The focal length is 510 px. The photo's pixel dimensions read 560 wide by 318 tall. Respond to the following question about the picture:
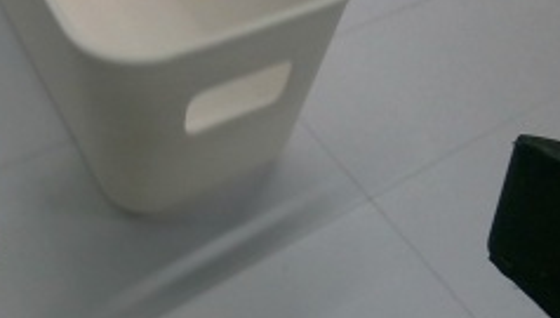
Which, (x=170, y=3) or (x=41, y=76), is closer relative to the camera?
(x=41, y=76)

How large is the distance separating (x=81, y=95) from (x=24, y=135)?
3.38 inches

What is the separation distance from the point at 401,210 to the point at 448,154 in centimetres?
4.5

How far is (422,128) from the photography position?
26.7 centimetres

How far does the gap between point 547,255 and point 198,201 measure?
6.06 inches

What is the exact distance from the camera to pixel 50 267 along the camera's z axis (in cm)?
18.6

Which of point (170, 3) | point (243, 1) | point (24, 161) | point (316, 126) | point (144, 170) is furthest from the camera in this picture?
point (170, 3)

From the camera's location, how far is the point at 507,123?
280 millimetres

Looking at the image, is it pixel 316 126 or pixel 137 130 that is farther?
pixel 316 126

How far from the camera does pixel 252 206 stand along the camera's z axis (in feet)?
0.73

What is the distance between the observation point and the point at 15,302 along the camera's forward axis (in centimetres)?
17.5

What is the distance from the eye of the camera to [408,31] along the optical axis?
12.27 inches

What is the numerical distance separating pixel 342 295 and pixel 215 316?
5.2cm

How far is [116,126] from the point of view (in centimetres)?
15.4

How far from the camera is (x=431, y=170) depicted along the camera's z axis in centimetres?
25.2

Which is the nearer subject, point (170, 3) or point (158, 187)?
point (158, 187)

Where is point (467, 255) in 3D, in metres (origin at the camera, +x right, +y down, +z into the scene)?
(0.078, 0.041, 0.228)

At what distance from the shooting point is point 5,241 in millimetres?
189

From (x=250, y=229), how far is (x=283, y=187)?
2.7 cm

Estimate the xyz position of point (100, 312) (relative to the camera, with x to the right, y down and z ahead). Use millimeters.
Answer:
(-67, 57, 180)

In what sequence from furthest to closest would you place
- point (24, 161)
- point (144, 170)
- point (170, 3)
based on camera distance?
1. point (170, 3)
2. point (24, 161)
3. point (144, 170)

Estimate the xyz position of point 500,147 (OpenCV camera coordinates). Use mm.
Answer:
(106, -5, 269)

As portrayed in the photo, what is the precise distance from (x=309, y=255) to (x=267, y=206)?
0.093ft
